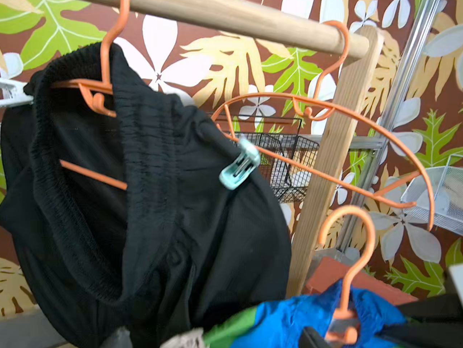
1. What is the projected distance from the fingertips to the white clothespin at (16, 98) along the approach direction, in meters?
0.212 m
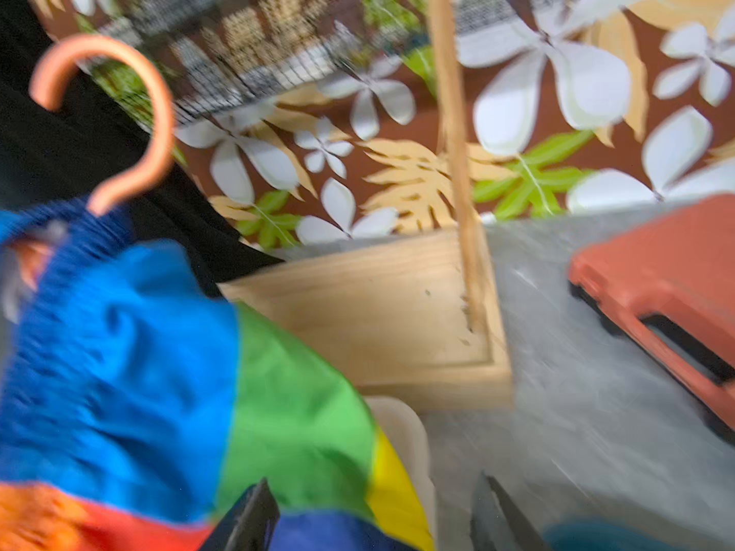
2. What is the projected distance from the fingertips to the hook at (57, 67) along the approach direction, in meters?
0.108 m
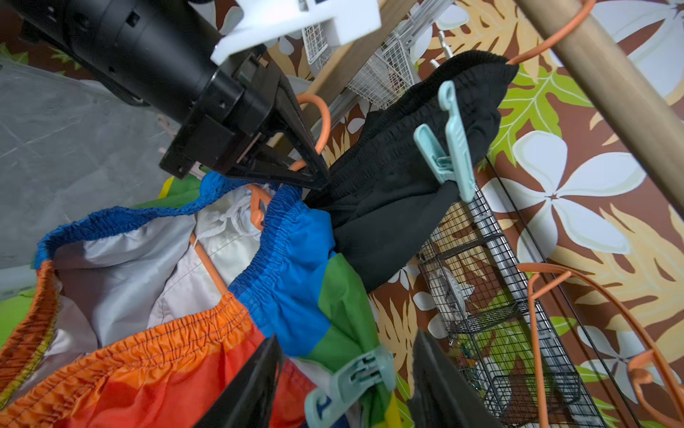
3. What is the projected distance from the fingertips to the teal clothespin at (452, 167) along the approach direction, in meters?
0.091 m
